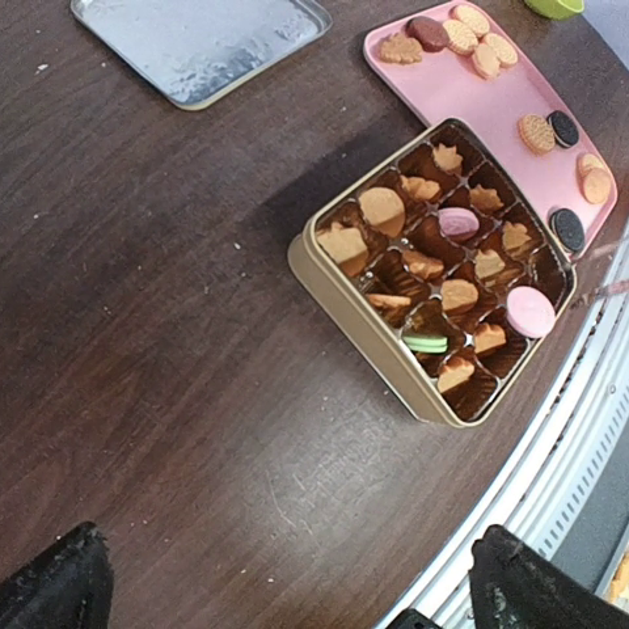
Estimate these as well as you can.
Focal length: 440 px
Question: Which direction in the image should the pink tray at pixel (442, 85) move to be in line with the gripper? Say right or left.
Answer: left

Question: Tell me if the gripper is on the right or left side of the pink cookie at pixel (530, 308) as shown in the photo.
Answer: left

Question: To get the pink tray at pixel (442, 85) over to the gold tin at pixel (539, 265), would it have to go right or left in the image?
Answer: right

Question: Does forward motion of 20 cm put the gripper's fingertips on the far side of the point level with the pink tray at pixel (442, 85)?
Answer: no

